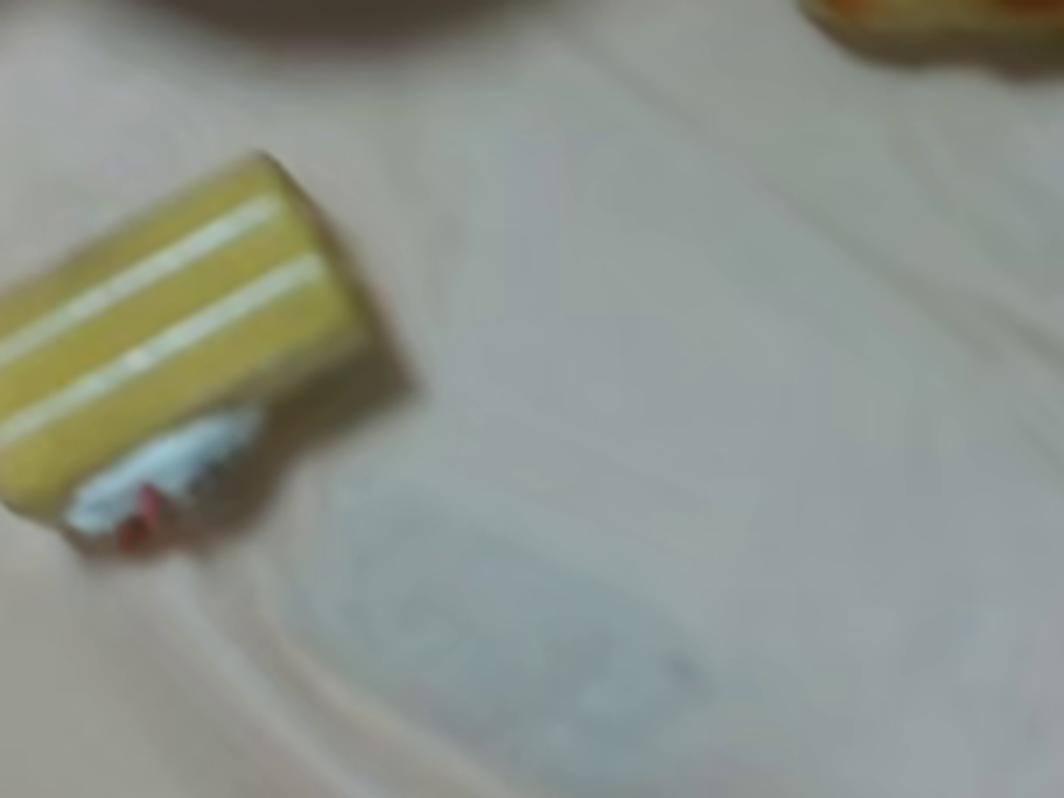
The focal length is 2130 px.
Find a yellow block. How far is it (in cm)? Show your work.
Location: (218, 302)
Opposite edges: (100, 242), (190, 416)
Apparent span = √((190 − 100)² + (416 − 242)²) = 196 px
True span ≈ 3.2 cm
Distance from the camera = focal length × true span ÷ apparent span = 2130 × 3.2 ÷ 196 = 34.8 cm
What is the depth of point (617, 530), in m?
0.361
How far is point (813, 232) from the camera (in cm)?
36.9
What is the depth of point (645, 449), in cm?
36.3
